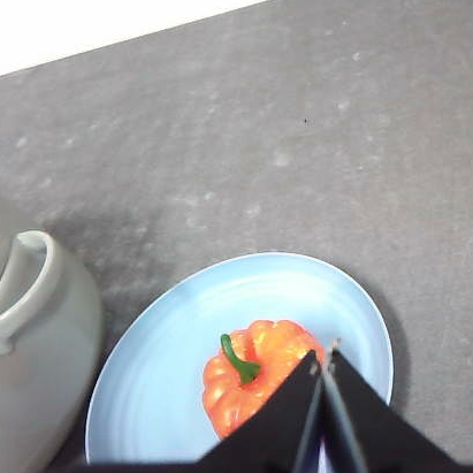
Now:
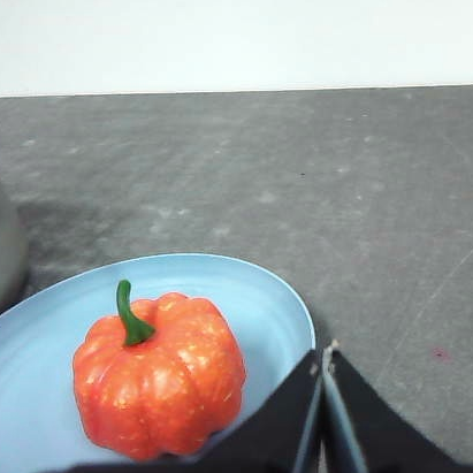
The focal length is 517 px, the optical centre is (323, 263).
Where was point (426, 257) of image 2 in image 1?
[453, 197]
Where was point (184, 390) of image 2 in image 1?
hidden
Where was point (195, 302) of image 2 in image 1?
[280, 327]
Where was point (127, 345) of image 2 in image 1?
[244, 385]
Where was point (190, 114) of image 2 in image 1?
[164, 64]
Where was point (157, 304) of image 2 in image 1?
[250, 337]
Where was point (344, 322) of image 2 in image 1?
[398, 287]
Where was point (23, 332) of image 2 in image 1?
[131, 366]
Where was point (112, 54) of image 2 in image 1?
[57, 13]
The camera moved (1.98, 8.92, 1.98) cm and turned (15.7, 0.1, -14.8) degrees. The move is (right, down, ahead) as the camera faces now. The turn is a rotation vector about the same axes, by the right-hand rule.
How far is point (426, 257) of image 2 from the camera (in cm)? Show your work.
Same point in image 1: (453, 197)
Lens distortion: small
With the camera's turn undone = (453, 197) rotated by (-15.7, -0.1, 14.8) degrees = (448, 374)
Disparity in y = 374 - 257 = 117 px
Pixels from centre = 374 - 263 = 111 px
Depth = (focal length * move down - pixels from centre * move ahead) / disparity = (517 * 8.92 - 111 * 1.98) / 117 = (4611.64 - 219.78) / 117 = 4391.86 / 117 = 37.5 cm
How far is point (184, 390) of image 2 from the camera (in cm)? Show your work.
Same point in image 1: hidden, so can't triangulate
Depth ~ 22.2 cm
